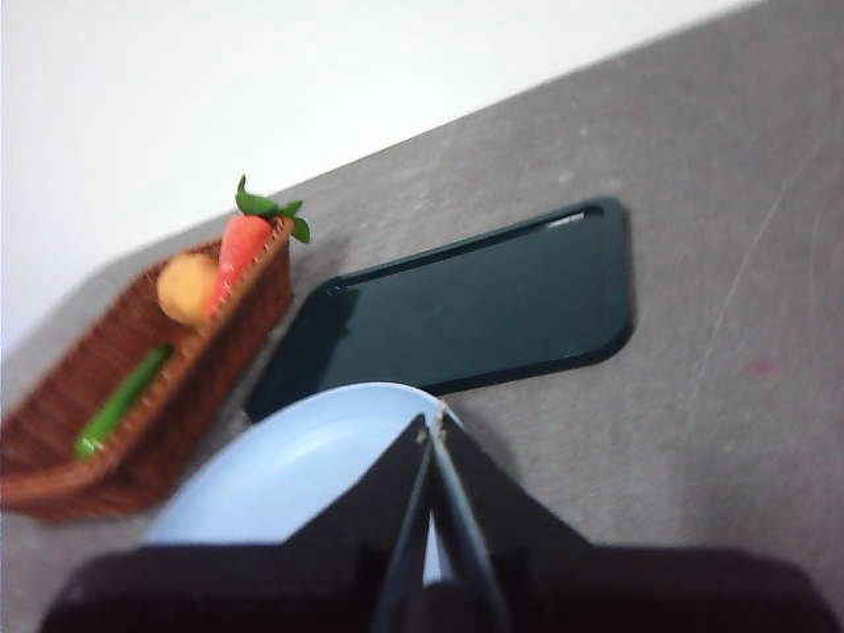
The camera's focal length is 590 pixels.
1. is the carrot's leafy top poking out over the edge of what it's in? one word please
yes
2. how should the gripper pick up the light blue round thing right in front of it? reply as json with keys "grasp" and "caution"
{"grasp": "pinch the rim with one finger on each side and lift slowly", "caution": "keep clear of the dark tray and the basket next to it"}
3. Lining up with the plate at x=284, y=480 — what's the left/right and up/down move for the gripper, in mm? Roughly is fine.
left 87 millimeters and down 144 millimeters
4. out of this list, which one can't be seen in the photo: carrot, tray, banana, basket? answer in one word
banana
